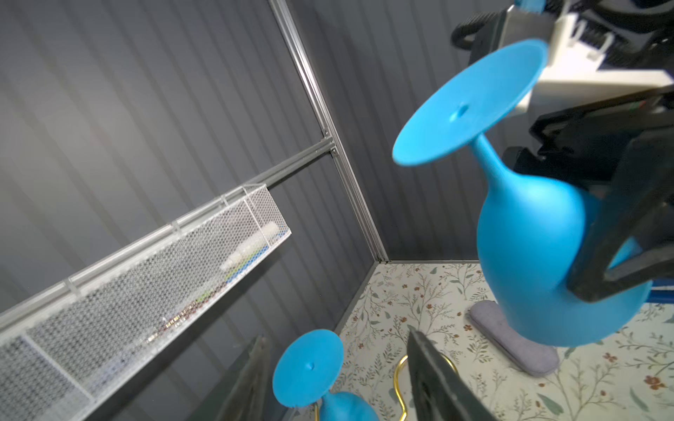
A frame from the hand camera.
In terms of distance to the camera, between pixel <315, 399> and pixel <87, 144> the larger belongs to pixel <87, 144>.
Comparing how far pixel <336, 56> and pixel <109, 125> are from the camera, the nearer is pixel <109, 125>.
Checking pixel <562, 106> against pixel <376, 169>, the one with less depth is pixel <562, 106>.
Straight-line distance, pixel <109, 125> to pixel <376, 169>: 0.638 metres.
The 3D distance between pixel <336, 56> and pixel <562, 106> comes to 0.650 metres.
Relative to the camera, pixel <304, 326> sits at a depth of 0.636 metres.
